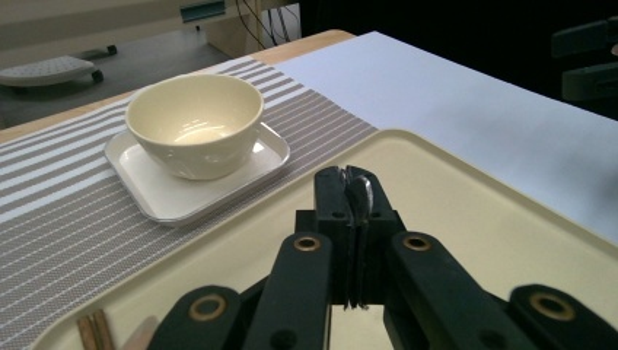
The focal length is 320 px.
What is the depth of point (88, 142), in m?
0.346
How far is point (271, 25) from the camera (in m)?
1.769
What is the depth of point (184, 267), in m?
0.241
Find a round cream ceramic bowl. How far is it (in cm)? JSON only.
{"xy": [194, 114], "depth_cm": 33.3}
